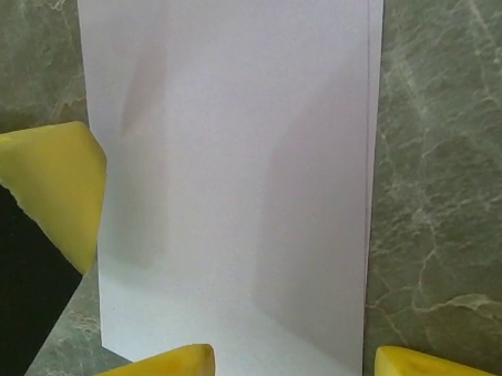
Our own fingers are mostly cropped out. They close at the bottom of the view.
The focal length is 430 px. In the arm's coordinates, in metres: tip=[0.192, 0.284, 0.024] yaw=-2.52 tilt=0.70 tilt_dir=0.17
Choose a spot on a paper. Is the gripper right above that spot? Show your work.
Paper: pixel (232, 80)
Where the gripper would land: (322, 346)
Gap right in the image ≈ -0.026 m
Gap up in the image ≈ 0.062 m
Image right, in the arm's axes = (cos(yaw), sin(yaw)) = (cos(-2.52), sin(-2.52)) = (-0.813, -0.582)
Image up, in the arm's axes = (-sin(yaw), cos(yaw)) = (0.582, -0.813)
Move = gap right * image right + gap up * image up = -0.026 * (-0.813, -0.582) + 0.062 * (0.582, -0.813) = (0.057, -0.035) m
Goal = tip + move = (0.192, 0.284) + (0.057, -0.035) = (0.249, 0.249) m
Distance to move = sqrt(0.057^2 + (-0.035)^2) = 0.067 m
Lined up (within 0.02 m)? 0.067 >= 0.02, so no
